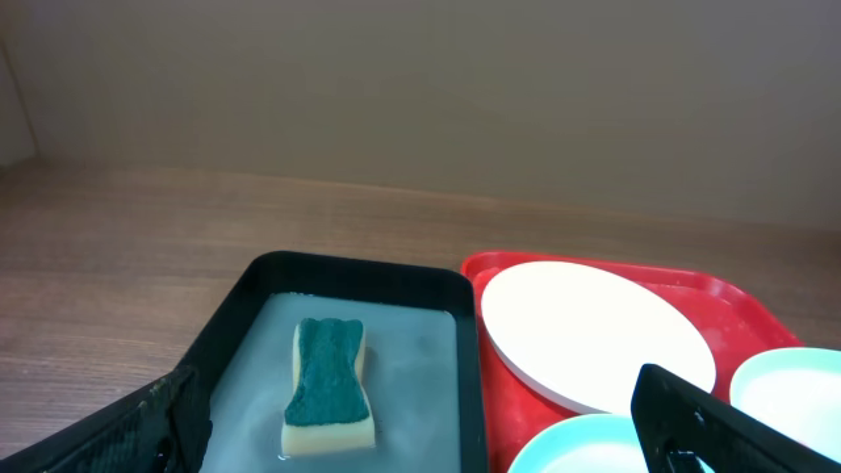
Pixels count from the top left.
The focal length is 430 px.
Prompt: Does reaching the sponge at 326,389 mean moving the hand left or right? Answer in a sentence.
Response: That's left.

Prompt: What forward distance along the gripper's axis separates the fingertips from the white plate at 591,329 (centimetres)? A rough figure will do. Tell me briefly.
Response: Estimated 23cm.

Prompt: gripper cam: up or down to line up with the sponge at 326,389? Answer in a sentence.
Response: Nudge it down.

Prompt: Measured only along the gripper's pointing direction, how far away from the fingertips is the sponge at 326,389 (centimetres)? A rough figure will do. Tell me briefly.
Response: 12cm more.

Prompt: Should the end effector go left or right so it's aligned with the white plate at 591,329? Tell me briefly.
Response: Confirmed: right.

